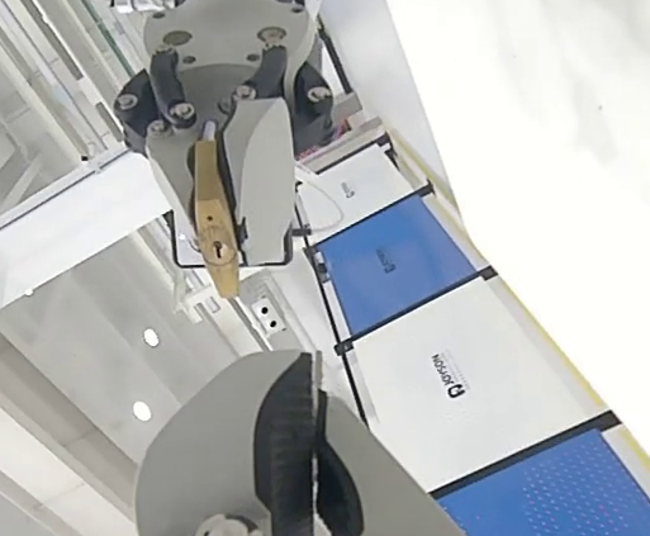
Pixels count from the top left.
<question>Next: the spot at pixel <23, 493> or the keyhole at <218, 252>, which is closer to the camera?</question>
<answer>the keyhole at <218, 252></answer>
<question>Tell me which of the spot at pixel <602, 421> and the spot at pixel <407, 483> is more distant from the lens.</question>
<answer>the spot at pixel <602, 421></answer>
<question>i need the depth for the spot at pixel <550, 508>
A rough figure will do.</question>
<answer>233 cm</answer>
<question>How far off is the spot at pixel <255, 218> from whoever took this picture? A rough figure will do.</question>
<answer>23 cm</answer>
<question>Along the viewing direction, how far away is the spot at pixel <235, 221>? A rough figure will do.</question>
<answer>22 cm</answer>
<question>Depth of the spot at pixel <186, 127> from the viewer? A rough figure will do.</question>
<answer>24 cm</answer>
